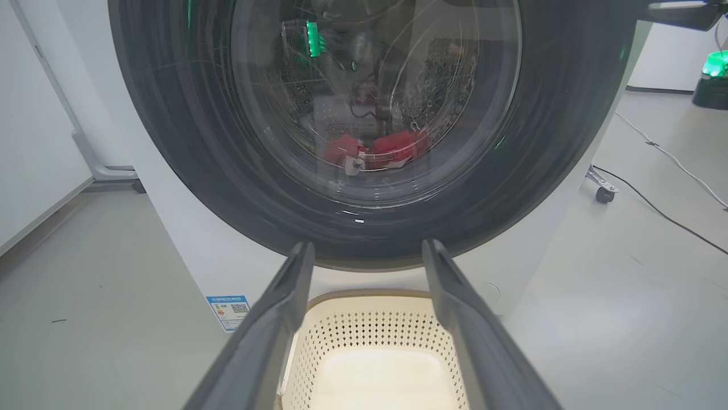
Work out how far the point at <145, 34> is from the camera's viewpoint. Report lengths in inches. 8.4
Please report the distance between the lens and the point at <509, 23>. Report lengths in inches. 10.6
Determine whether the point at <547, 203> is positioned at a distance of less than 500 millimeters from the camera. Yes.
